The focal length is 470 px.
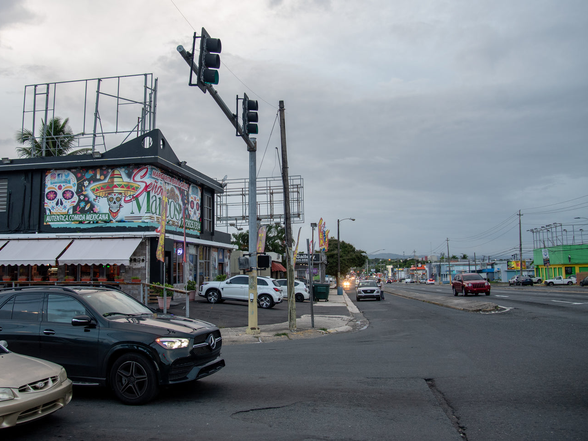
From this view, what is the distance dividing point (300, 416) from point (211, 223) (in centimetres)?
2573

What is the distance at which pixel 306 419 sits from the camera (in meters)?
5.69

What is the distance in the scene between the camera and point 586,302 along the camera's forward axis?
22077 millimetres

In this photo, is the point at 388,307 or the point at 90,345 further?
the point at 388,307

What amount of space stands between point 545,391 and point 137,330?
19.1 feet

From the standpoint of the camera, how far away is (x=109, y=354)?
6446 millimetres

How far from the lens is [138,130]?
25.2m

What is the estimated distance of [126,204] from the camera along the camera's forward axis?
23125 millimetres

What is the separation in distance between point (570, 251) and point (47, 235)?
76581 mm

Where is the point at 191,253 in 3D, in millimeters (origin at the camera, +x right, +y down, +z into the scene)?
(-5956, 1943, 27515)

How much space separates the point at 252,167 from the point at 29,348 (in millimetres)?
9140

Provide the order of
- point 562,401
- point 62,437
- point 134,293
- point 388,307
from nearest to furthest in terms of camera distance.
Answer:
1. point 62,437
2. point 562,401
3. point 134,293
4. point 388,307

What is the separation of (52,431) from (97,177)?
2003cm

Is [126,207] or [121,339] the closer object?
[121,339]

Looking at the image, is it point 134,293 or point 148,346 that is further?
point 134,293

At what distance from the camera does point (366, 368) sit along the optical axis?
8.89 meters

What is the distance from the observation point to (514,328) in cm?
1411

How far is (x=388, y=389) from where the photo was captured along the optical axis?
282 inches

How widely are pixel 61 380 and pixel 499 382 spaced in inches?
247

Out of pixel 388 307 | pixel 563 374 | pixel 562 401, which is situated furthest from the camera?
pixel 388 307

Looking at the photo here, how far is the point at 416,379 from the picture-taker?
781 centimetres

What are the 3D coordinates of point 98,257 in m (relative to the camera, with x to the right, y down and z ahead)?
(-8.82, 1.69, 21.23)

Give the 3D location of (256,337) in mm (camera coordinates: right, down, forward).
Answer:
(-1146, 3556, 14462)
